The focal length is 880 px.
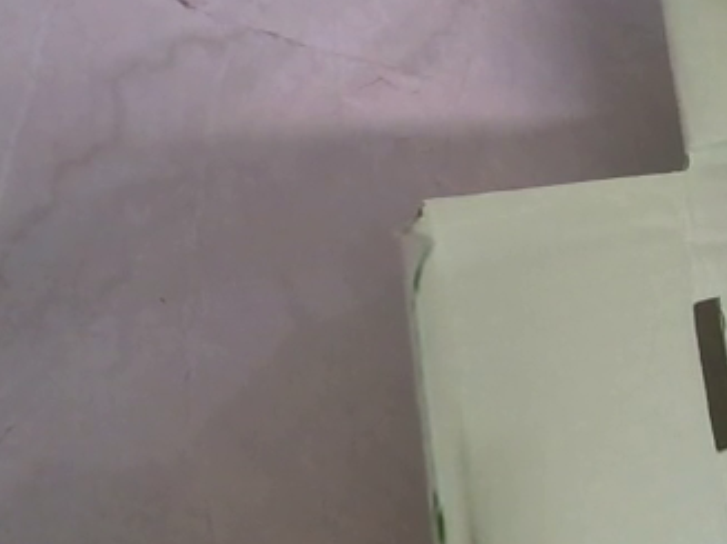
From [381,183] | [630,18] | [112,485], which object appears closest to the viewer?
[112,485]

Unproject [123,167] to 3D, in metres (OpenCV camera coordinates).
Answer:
(-0.029, -0.013, 0.110)

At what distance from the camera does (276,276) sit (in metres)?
0.112

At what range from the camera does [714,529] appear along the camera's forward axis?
112 mm

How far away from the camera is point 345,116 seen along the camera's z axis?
12.2cm

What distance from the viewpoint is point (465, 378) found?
10.3 cm

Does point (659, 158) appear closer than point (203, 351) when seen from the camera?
No

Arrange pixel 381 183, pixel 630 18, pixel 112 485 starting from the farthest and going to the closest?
pixel 630 18 > pixel 381 183 > pixel 112 485

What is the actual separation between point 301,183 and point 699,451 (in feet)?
0.212

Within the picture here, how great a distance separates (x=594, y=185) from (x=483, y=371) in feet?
0.102

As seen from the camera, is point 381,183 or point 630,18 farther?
point 630,18

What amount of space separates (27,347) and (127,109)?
3.2 centimetres

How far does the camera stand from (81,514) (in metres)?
0.098

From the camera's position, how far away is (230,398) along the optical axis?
0.347ft

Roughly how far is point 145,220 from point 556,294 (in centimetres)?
5.1

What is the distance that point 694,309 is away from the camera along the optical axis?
11.8 cm

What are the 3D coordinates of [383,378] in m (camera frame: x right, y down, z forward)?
(0.003, 0.014, 0.112)

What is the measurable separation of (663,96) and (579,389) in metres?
0.059

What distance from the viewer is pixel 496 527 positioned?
0.101m

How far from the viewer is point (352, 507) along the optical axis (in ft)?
0.349

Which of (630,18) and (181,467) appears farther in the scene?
(630,18)

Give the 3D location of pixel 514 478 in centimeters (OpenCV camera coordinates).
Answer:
(1.8, 2.5, 10.3)
